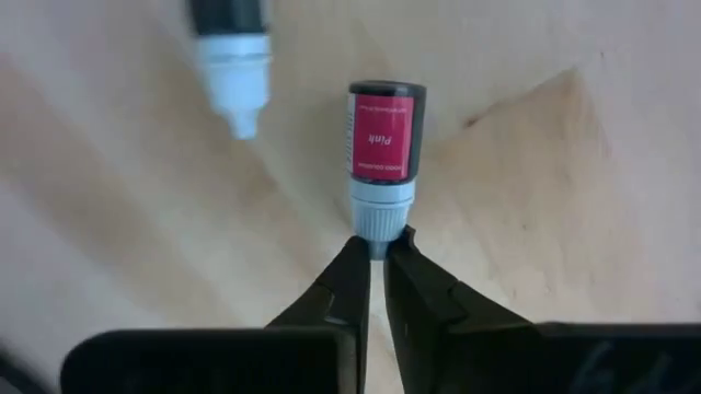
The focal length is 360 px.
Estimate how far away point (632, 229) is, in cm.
11.2
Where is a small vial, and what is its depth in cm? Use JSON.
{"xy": [386, 102], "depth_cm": 7.9}
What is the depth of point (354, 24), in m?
0.094
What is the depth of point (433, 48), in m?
0.095
